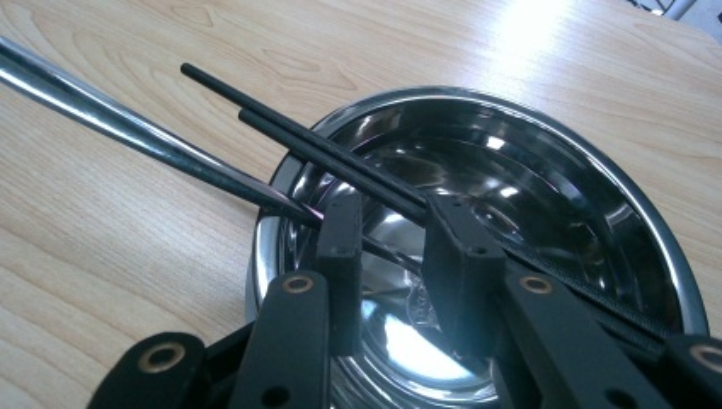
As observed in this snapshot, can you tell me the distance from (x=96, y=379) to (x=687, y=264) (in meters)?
0.199

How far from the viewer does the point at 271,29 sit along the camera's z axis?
23.1cm

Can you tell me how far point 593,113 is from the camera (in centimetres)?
22.9

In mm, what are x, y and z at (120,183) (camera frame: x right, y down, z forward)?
(-107, -9, 163)

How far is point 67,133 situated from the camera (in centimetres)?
17.3

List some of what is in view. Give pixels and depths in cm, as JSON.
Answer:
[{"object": "steel chopstick", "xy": [128, 128], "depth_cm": 8.6}, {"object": "steel bowl", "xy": [477, 96], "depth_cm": 14.1}]

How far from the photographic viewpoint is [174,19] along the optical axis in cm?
22.4

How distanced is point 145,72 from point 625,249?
238 millimetres

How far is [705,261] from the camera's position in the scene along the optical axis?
0.596 ft

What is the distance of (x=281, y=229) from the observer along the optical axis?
0.099 m

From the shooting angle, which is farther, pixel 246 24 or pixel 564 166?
pixel 246 24

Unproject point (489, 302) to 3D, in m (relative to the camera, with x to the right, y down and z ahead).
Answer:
(0.026, 0.020, 0.073)

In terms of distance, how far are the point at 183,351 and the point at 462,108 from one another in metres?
0.120

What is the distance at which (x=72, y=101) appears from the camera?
0.266 feet

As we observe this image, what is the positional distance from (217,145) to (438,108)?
0.354 ft

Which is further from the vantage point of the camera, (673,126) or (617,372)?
(673,126)

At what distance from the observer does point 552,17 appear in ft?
0.919

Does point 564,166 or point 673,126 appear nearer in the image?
point 564,166
